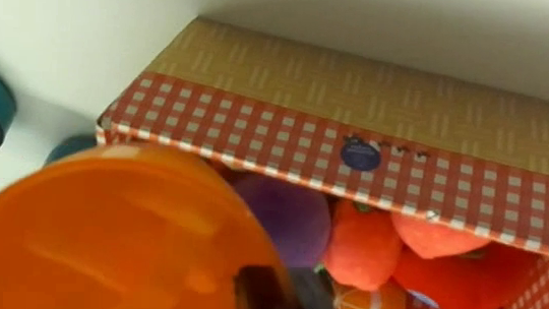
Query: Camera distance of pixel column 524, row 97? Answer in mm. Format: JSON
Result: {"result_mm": 412}
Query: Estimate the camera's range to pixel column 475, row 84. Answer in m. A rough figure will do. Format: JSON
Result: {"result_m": 0.41}
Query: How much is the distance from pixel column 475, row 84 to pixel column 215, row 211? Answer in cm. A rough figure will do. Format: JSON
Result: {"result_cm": 27}
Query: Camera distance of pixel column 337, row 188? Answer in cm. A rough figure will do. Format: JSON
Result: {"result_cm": 35}
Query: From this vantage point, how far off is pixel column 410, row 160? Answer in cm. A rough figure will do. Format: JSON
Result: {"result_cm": 36}
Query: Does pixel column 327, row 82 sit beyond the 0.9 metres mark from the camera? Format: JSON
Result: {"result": false}
